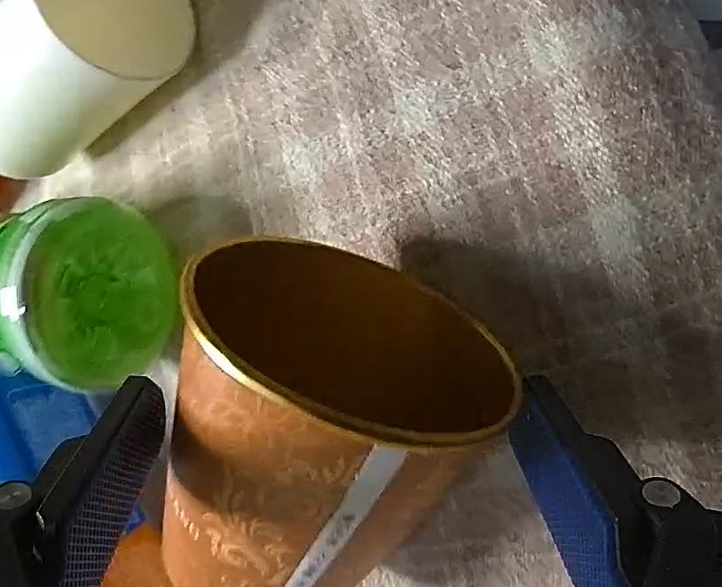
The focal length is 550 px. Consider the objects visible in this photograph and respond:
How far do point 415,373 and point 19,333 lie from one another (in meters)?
0.116

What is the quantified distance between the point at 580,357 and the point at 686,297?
2.9 centimetres

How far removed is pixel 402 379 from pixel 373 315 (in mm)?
17

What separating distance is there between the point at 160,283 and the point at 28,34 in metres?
0.095

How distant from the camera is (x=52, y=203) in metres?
0.159

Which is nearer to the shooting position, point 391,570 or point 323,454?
point 323,454

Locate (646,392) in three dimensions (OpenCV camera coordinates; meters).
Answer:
(0.067, 0.025, 0.117)

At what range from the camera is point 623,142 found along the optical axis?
11.8 cm

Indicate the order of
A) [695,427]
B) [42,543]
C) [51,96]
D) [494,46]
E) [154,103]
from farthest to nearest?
[154,103], [51,96], [494,46], [695,427], [42,543]

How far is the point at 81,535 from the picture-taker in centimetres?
7.4

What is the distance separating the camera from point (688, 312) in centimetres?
11.2

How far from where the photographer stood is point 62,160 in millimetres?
199

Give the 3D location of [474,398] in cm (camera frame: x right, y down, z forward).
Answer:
(2.5, 2.3, 11.7)

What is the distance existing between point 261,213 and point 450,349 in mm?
79

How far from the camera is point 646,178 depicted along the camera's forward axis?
0.381ft

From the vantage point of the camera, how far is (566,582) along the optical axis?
0.124 metres

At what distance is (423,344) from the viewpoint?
130 millimetres

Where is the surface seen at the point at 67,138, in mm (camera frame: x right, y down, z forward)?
(-112, -57, 182)

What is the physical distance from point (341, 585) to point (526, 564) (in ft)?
0.171

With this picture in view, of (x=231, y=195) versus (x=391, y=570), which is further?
(x=231, y=195)

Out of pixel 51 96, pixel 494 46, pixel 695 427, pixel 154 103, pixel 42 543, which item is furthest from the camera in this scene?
pixel 154 103

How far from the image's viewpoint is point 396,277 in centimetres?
13.1

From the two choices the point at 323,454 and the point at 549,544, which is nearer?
the point at 323,454
